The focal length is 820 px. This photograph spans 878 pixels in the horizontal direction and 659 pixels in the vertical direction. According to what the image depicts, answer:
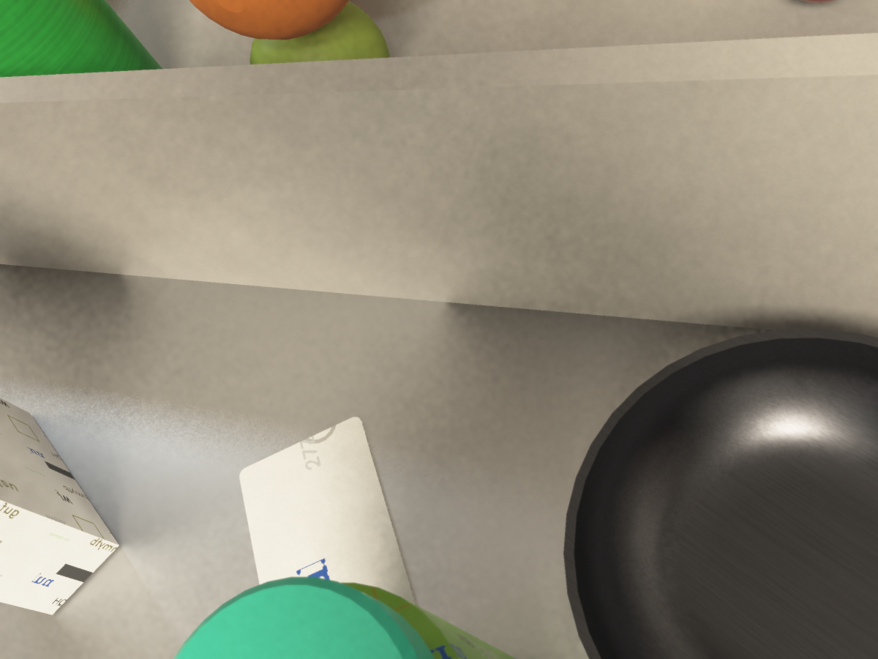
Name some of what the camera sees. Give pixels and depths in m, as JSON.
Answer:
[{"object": "card", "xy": [323, 513], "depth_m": 0.302}]

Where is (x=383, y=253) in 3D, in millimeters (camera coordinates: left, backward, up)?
(21, -306, 28)

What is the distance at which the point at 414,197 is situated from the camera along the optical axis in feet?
0.870

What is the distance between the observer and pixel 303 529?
0.301 m

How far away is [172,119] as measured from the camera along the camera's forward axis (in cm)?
26.3

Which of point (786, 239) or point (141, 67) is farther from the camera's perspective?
point (141, 67)

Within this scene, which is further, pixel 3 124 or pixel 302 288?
pixel 302 288

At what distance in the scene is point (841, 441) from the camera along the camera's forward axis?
9.78 inches

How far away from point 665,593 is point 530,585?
0.043 m

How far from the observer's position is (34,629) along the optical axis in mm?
321

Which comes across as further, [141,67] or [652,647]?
[141,67]

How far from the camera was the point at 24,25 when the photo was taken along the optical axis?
1.164ft

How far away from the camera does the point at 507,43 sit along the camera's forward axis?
15.10 inches

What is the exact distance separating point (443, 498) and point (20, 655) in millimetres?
179

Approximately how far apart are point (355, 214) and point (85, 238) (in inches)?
6.19

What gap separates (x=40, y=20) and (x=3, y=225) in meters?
0.096

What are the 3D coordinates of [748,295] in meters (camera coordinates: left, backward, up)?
(-0.100, -0.264, 0.011)

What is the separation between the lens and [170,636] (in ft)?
0.984
